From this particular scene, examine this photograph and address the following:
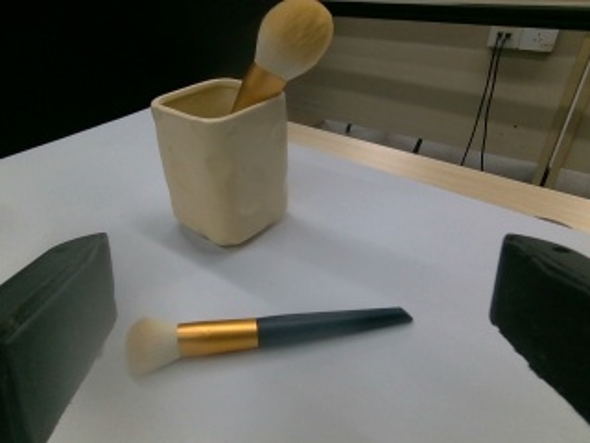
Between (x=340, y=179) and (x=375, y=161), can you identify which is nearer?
(x=340, y=179)

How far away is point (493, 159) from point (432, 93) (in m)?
0.31

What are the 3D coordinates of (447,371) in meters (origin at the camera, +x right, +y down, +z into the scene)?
(0.083, 0.082, 0.224)

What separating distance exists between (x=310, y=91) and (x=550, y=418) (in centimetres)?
160.2

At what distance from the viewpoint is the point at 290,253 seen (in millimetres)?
311

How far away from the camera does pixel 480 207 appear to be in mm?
359

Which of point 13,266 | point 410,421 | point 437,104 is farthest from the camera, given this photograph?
point 437,104

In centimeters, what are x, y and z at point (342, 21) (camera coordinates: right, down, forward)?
(16.8, -72.4, 145.9)

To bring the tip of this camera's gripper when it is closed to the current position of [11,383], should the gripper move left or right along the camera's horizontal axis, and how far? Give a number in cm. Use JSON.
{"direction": "left", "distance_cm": 4.2}

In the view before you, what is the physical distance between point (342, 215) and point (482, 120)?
120.7cm

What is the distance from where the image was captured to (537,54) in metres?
1.20

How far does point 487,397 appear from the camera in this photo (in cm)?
21.2

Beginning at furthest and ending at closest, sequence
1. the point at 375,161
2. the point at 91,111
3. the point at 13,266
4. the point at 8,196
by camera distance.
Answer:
1. the point at 91,111
2. the point at 375,161
3. the point at 8,196
4. the point at 13,266

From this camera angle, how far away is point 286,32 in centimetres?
25.2

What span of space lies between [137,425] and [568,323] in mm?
199

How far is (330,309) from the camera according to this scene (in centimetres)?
26.4

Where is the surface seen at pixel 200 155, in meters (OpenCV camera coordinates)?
(-0.064, -0.044, 0.267)

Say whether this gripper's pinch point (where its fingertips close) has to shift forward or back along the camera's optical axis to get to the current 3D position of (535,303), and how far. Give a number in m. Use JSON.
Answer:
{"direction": "back", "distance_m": 0.032}

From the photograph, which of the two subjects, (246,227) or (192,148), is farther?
(246,227)

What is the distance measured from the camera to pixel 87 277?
7.5cm

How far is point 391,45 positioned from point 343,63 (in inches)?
7.73

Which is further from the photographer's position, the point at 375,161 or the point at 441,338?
the point at 375,161

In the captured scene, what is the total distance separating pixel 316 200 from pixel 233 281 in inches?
4.93

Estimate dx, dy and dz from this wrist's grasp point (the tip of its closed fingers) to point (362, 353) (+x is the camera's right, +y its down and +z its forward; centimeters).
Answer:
(3.8, 7.0, 12.2)

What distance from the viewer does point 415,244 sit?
318 millimetres

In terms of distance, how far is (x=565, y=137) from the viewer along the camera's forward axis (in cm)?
126.4

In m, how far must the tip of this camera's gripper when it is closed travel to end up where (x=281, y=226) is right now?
0.23
